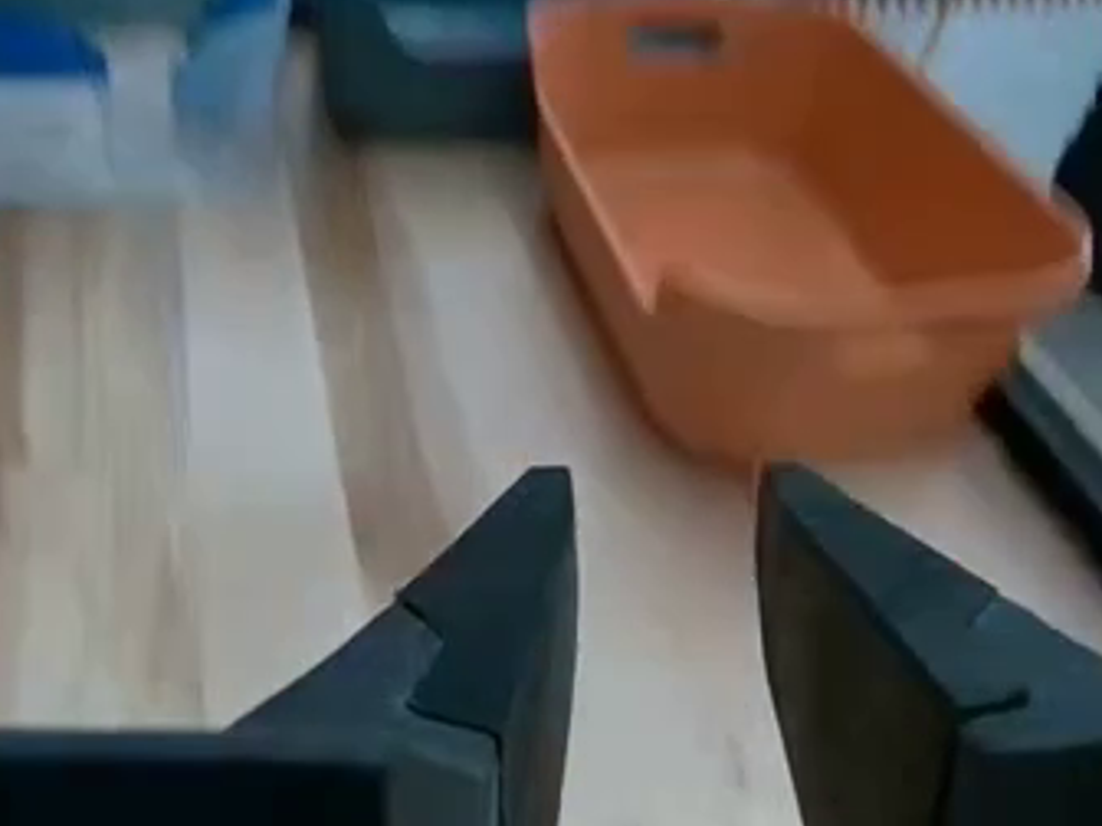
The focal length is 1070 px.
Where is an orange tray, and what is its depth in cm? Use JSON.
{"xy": [821, 257], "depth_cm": 44.9}
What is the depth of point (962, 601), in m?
0.075
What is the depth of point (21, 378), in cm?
34.6
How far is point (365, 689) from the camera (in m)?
0.064
